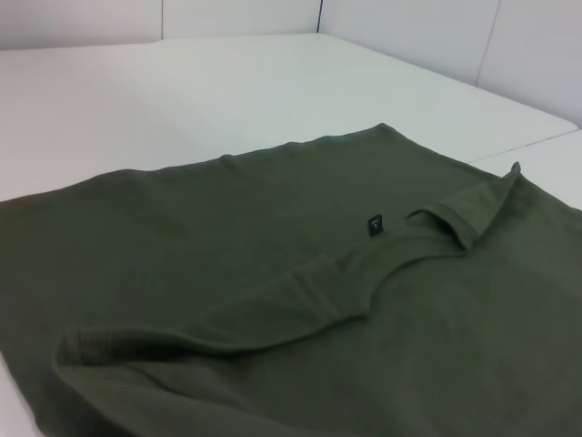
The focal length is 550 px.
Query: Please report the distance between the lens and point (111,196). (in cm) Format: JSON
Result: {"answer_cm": 47.7}
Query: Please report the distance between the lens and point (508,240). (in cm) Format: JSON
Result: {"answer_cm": 49.3}
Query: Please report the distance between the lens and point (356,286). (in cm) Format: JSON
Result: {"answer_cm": 40.3}
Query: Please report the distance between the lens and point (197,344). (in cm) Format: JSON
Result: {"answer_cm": 33.0}
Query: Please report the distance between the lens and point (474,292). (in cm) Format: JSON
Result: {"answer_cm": 41.7}
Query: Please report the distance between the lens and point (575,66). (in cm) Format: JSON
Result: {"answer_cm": 83.9}
